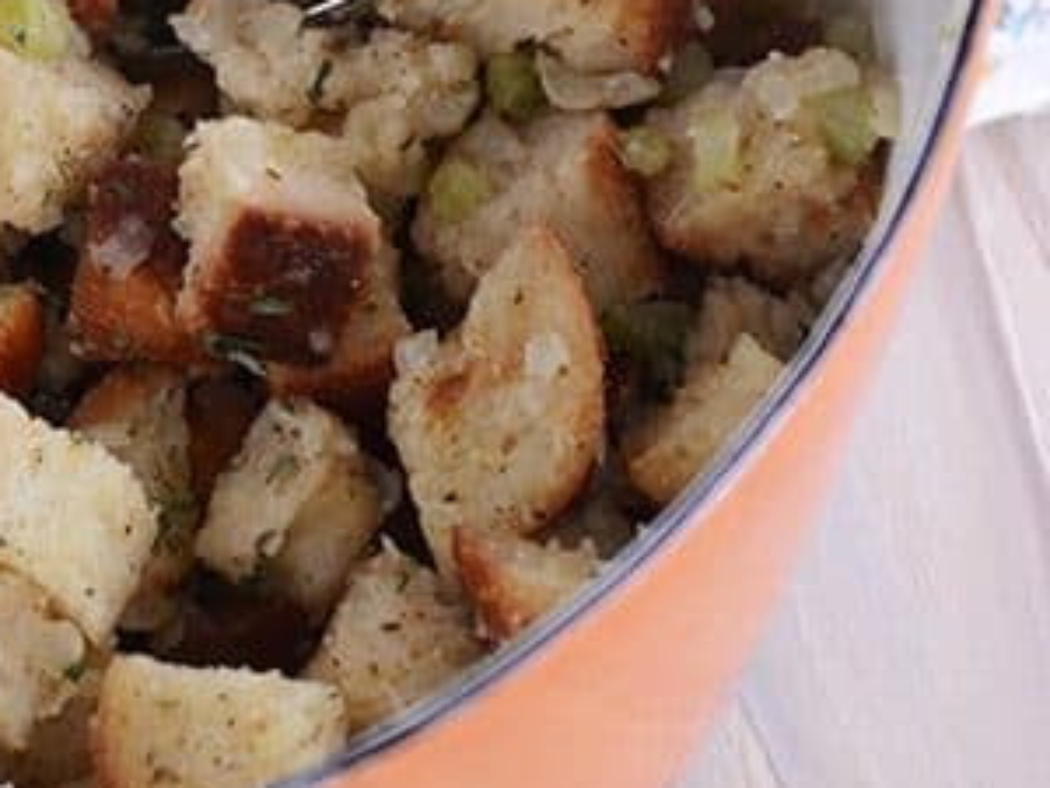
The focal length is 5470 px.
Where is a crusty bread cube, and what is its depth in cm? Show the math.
Pixel: (505, 401)
Endpoints: (446, 569), (558, 236)
Size in the image = √((558 - 446)² + (569 - 236)²) = 351 px
Physical size ≈ 3.6 cm
Depth = focal length × physical size / size in the image = 5470 × 3.6 / 351 = 56.1 cm
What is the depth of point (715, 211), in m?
0.575
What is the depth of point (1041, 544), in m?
0.618
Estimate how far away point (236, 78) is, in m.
0.599
